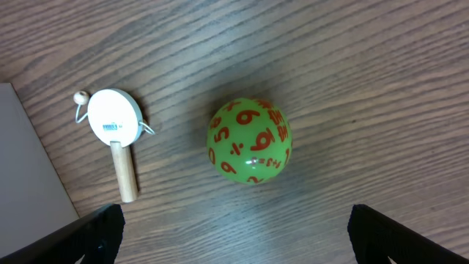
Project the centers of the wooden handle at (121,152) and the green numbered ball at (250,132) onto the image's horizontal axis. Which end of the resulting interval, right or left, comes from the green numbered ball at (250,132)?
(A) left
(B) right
B
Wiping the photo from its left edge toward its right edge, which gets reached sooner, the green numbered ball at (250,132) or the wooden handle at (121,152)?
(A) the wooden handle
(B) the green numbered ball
A
